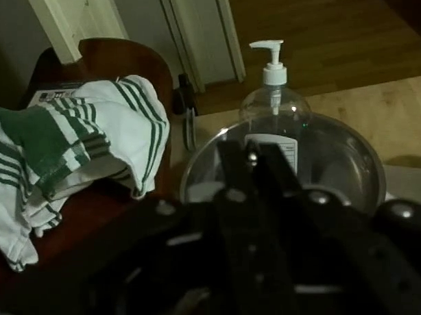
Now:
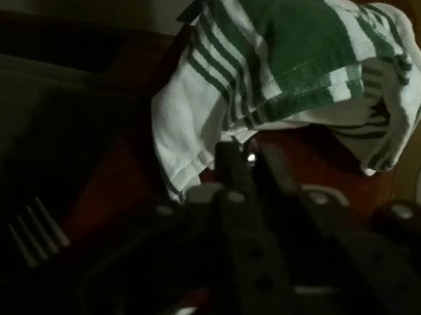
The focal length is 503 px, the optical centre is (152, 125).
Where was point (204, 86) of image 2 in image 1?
[3, 187]
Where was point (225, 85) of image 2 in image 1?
[16, 181]
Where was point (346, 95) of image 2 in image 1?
[77, 165]
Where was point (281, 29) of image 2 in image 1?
[26, 138]
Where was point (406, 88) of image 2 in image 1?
[115, 145]
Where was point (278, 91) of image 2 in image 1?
[37, 177]
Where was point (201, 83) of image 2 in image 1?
[0, 185]
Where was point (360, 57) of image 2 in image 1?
[70, 142]
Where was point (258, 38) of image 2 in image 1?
[18, 147]
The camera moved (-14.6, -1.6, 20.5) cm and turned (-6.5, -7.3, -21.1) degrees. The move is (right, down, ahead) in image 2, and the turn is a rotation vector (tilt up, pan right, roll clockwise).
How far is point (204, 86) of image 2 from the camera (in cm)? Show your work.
Same point in image 1: (3, 187)
Lens distortion: small
Without the rotation = (3, 187) rotated by (6.5, 7.3, 21.1) degrees = (68, 85)
Shift in x = 68 - 204 = -136 px
Pixels from centre = 68 - 152 = -84 px
Depth = (focal length * move right - pixels from centre * move ahead) / shift = (503 * (-14.6) - (-84) * 20.5) / (-136) = (-7343.8 - (-1722)) / (-136) = -5621.8 / (-136) = 41.3 cm
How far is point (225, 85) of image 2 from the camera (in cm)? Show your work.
Same point in image 1: (16, 181)
Lens distortion: small
Without the rotation = (16, 181) rotated by (6.5, 7.3, 21.1) degrees = (81, 84)
Shift in x = 81 - 225 = -144 px
Pixels from centre = 81 - 152 = -71 px
Depth = (focal length * move right - pixels from centre * move ahead) / shift = (503 * (-14.6) - (-71) * 20.5) / (-144) = (-7343.8 - (-1455.5)) / (-144) = -5888.3 / (-144) = 40.9 cm
